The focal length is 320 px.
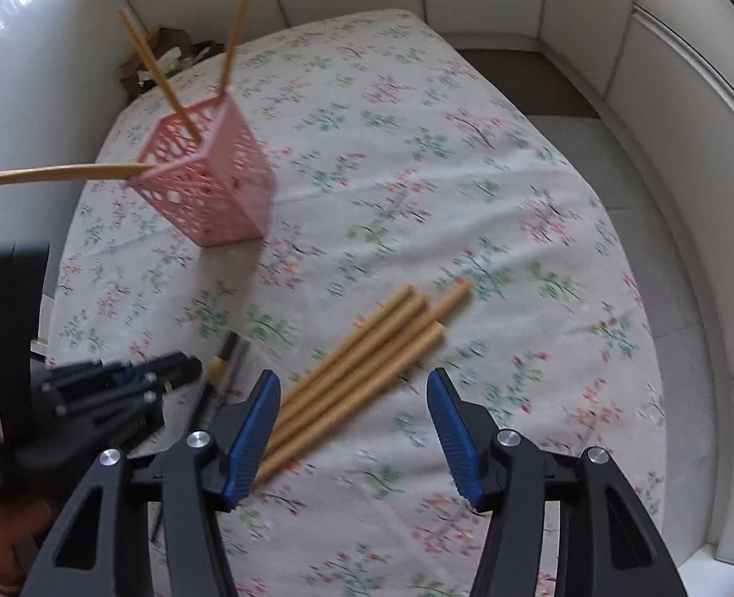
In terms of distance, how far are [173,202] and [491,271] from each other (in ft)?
0.723

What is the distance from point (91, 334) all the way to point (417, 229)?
32.8 centimetres

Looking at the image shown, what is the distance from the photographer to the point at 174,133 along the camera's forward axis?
191mm

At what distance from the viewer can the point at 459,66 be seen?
0.290m

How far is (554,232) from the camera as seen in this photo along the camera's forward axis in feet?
0.661

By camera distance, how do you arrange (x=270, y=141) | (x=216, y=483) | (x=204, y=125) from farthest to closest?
(x=270, y=141)
(x=204, y=125)
(x=216, y=483)

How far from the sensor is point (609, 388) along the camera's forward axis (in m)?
0.157

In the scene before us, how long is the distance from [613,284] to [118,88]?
97.0 cm

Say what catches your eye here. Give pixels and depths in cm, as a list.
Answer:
- floral tablecloth (464, 162): 23.8 cm
- pink perforated basket (210, 183): 17.2 cm

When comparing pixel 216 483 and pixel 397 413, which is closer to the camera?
pixel 216 483

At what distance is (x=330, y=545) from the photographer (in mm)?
152

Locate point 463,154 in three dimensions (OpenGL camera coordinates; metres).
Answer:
(0.081, 0.120, -0.241)

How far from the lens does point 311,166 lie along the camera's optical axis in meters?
0.261

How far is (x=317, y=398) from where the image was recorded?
18.6cm

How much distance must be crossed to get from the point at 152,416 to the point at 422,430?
0.145 meters

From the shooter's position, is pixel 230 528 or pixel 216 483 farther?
pixel 230 528

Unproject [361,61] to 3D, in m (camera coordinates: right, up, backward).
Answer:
(-0.004, 0.289, -0.314)

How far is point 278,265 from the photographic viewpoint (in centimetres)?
22.9
